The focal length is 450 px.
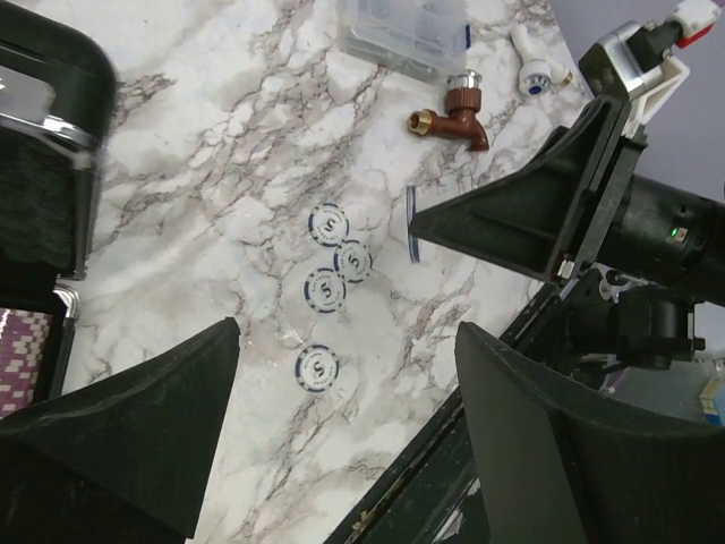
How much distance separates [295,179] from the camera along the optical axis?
389mm

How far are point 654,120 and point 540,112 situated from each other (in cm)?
19.3

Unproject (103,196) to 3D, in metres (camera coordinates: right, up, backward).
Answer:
(-0.183, 0.057, -0.308)

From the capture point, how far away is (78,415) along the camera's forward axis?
7.3 cm

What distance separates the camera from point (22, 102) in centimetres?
8.8

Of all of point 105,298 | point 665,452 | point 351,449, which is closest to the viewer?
point 665,452

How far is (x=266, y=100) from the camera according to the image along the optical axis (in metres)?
0.38

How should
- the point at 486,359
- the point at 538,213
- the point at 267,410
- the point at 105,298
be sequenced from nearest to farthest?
1. the point at 486,359
2. the point at 538,213
3. the point at 105,298
4. the point at 267,410

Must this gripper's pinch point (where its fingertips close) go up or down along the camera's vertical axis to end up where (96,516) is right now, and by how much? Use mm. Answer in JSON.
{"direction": "down", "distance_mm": 21}

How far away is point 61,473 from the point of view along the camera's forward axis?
2.50 inches

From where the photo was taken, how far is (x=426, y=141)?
0.48 metres

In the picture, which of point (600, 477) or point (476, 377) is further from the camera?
point (476, 377)

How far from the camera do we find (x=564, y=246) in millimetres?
234

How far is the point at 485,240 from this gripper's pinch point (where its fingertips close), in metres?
0.13

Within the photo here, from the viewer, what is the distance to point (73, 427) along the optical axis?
0.07 metres

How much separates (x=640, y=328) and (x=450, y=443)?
235 millimetres

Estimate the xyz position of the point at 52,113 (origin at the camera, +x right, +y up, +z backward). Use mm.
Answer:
(-65, 34, -91)

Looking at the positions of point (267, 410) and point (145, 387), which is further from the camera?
point (267, 410)

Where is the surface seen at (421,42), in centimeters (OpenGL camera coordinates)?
(5.7, 23.7, -44.5)

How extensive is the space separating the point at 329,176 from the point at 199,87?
0.13m

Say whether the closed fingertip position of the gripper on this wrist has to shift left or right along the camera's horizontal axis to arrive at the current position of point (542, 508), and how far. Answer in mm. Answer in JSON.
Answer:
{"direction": "right", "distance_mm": 37}

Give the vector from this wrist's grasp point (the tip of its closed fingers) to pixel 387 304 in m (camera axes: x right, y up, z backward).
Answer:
(0.028, -0.007, -0.280)

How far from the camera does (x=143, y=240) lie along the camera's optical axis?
1.047 feet

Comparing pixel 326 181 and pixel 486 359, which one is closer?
pixel 486 359

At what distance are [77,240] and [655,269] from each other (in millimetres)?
297

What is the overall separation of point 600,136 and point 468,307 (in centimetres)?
28.2
